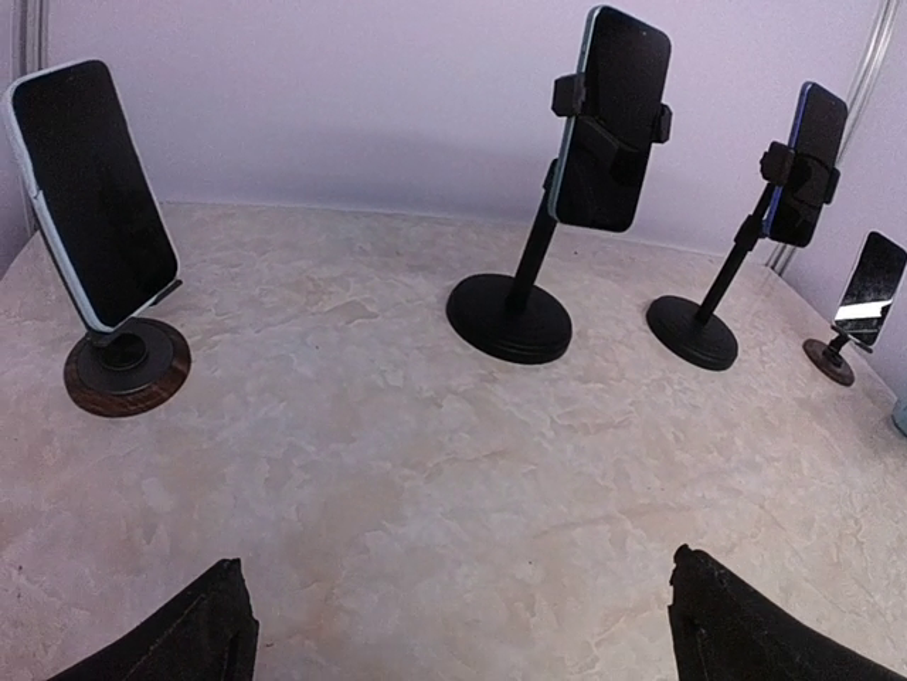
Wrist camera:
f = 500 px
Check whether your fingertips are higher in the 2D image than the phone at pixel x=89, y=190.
No.
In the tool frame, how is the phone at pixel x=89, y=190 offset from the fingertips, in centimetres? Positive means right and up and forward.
(-19.4, 6.7, 16.0)
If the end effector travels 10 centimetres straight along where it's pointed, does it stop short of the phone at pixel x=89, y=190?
Yes.
